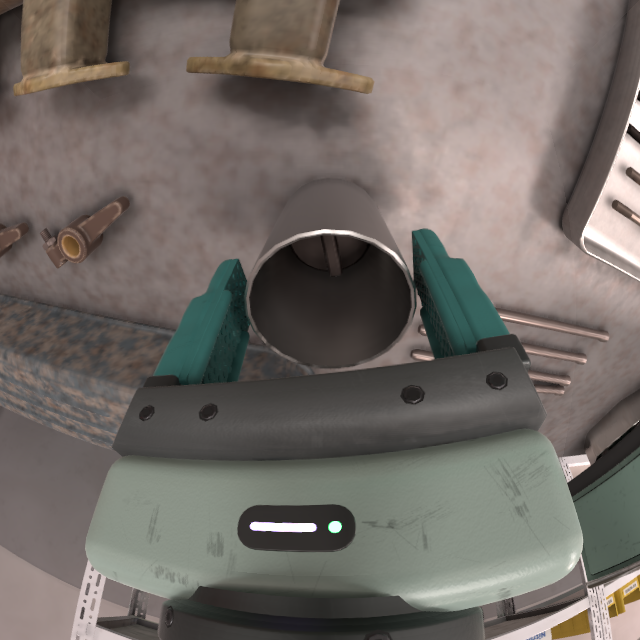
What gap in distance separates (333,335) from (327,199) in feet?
0.215

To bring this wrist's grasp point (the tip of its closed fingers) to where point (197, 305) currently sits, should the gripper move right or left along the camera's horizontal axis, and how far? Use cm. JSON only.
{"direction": "left", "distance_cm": 5.1}

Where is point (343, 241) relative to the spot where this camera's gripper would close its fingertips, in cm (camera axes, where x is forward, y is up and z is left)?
(2.7, 2.0, -0.9)

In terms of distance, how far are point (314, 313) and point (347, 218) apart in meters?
0.067

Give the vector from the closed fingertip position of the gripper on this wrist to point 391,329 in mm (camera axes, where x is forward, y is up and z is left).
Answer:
(-10, -28, -28)

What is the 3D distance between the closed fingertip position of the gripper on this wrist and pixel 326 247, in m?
0.024

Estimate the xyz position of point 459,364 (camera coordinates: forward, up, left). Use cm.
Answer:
(6.4, -0.9, -2.9)

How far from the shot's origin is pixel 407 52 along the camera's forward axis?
4.91 inches

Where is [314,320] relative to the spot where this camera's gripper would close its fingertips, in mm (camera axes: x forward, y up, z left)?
(17, -24, 7)

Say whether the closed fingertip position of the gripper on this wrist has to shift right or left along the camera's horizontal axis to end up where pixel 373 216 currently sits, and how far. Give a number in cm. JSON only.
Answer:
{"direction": "right", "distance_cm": 1.9}

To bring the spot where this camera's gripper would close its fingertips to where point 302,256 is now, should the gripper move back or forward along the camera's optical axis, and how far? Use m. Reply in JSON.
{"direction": "forward", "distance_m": 0.034}

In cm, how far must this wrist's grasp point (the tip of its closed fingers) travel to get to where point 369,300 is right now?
3.1

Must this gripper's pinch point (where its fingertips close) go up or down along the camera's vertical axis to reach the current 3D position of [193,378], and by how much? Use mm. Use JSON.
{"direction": "down", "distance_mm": 42}

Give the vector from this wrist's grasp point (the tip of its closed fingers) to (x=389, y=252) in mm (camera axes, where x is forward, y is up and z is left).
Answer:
(-42, -1, -20)

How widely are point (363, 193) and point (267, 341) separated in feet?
0.309

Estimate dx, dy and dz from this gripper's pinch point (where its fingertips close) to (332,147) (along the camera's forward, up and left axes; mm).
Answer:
(11, 71, -3)

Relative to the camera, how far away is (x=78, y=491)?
3.108 ft

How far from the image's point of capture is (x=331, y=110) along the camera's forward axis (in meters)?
0.149

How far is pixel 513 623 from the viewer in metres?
0.554

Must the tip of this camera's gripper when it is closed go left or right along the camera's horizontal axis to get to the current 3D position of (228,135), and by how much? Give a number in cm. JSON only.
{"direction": "left", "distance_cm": 5.5}
